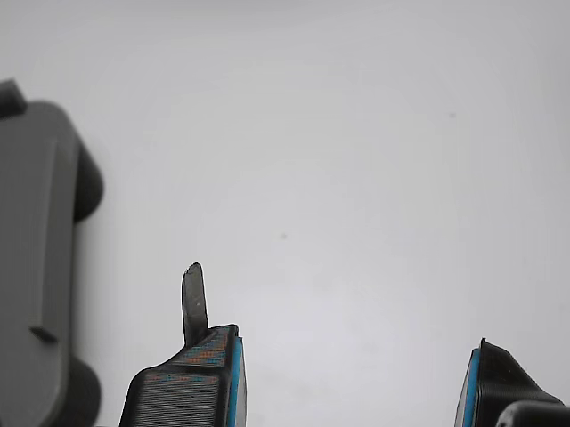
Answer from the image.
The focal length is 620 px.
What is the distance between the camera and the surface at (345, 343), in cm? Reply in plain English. The surface at (345, 343) is at a depth of 28.3 centimetres.
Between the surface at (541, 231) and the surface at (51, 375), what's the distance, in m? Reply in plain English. Taking depth into account, the surface at (541, 231) and the surface at (51, 375) are 0.251 metres apart.
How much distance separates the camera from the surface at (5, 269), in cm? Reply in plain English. From the lens, the surface at (5, 269) is about 25.6 centimetres away.
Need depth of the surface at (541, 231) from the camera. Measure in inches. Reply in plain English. From where the picture was taken, the surface at (541, 231) is about 11.9 inches away.
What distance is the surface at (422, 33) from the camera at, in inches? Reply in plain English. The surface at (422, 33) appears at a camera distance of 14.2 inches.
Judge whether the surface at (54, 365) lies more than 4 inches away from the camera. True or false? true
